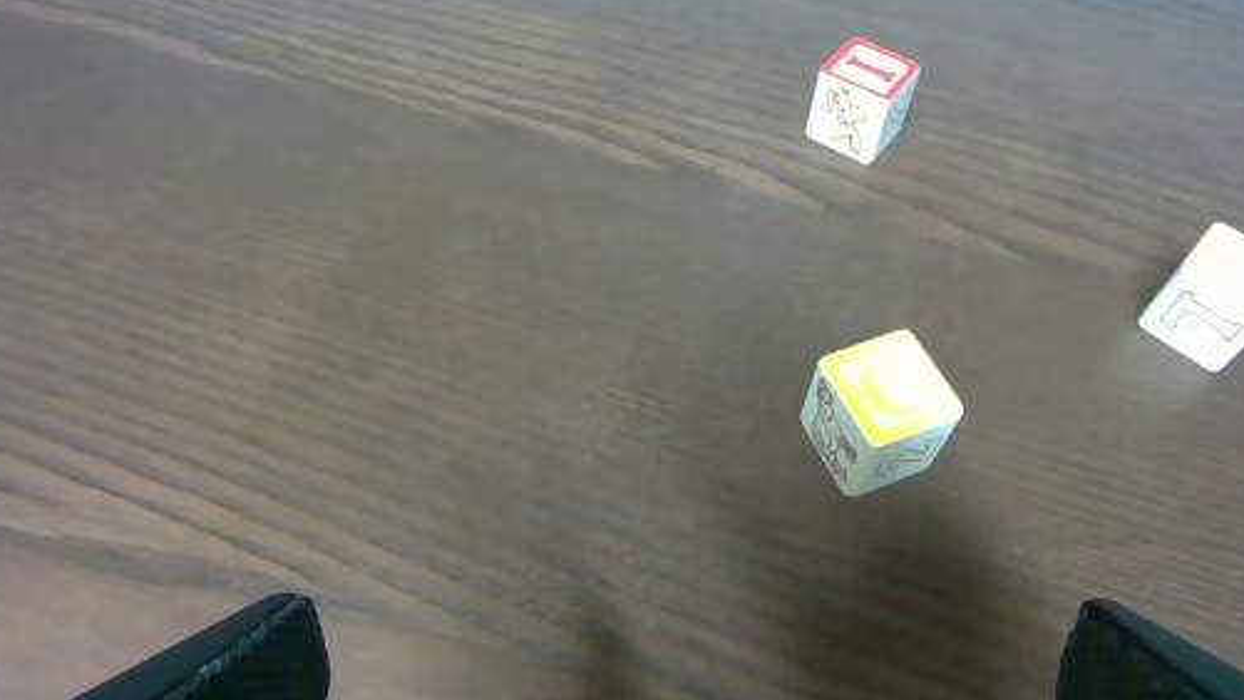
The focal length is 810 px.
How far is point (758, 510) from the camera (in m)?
0.22
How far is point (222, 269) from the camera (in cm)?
25.8
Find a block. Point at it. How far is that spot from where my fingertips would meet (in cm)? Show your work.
Where the fingertips would meet: pixel (679, 641), depth ≈ 9.5 cm
Block: pixel (882, 408), depth ≈ 21.0 cm
Ahead = object depth − fingertip depth = 21.0 − 9.5 = 11.5 cm
Right of the fingertips ≈ 5.2 cm
Down from the fingertips ≈ -2.0 cm
Total distance = √(ahead² + right² + down²) = √(11.5² + 5.2² + (-2.0)²) = 12.8 cm
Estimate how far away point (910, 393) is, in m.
0.21
